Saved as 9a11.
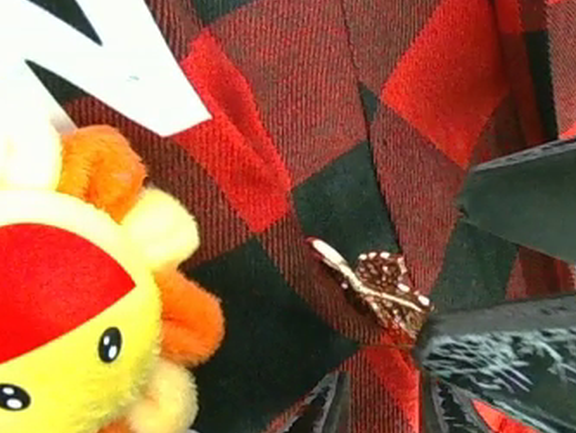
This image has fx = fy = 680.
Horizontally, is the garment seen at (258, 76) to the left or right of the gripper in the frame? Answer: Left.
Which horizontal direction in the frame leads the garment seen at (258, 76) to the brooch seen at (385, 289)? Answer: Right.
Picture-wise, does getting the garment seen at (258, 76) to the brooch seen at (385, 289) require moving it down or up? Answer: Down.
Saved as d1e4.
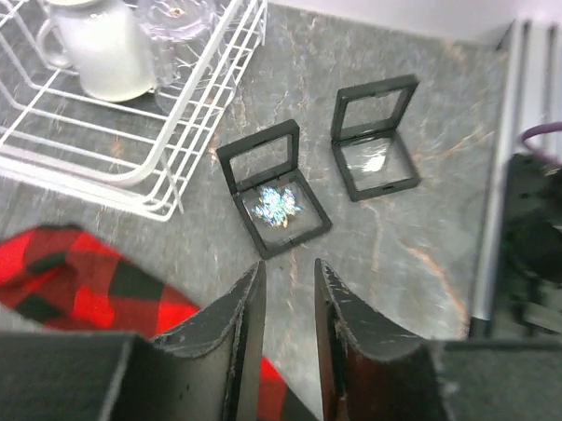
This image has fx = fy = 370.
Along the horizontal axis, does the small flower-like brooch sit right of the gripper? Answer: No.
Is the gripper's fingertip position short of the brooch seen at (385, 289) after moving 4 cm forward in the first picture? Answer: No.
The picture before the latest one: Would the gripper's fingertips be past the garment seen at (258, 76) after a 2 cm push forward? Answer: No.
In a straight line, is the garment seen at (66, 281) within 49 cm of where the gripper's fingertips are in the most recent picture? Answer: Yes.
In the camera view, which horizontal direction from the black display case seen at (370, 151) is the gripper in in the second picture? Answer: Left.
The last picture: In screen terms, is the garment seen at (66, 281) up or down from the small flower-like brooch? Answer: Down.
